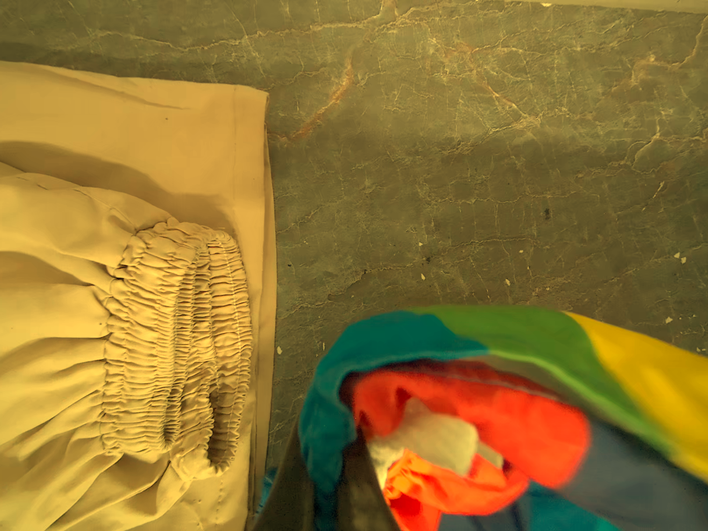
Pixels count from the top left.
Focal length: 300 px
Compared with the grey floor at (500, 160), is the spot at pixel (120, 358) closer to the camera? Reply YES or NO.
YES.
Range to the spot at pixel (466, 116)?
25.1 cm.
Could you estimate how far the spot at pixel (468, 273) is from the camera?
25.0 cm.
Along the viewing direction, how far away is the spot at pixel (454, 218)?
24.8 cm.
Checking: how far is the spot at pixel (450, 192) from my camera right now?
24.7 cm.
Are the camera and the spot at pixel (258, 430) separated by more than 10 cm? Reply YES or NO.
YES.
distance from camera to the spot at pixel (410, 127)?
24.1 cm.
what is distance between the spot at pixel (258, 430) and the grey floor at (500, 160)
27.6 cm.
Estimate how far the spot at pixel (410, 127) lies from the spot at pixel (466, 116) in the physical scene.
4.9 cm.
